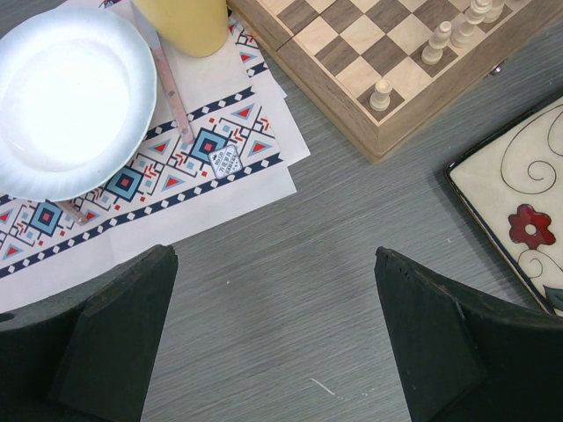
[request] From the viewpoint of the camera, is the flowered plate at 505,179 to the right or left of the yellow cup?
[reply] Right.
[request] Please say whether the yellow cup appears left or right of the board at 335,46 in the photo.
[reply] Left.
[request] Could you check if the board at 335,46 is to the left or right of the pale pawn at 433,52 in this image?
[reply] Left.
